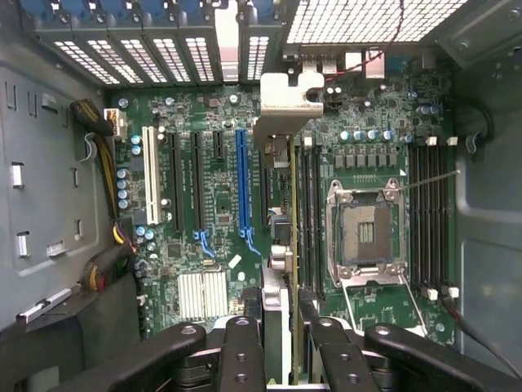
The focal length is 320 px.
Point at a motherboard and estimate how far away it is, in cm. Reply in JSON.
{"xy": [209, 208], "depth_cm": 29.8}
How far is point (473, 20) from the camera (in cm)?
21.9
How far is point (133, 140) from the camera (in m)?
0.28
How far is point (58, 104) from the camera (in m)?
0.22
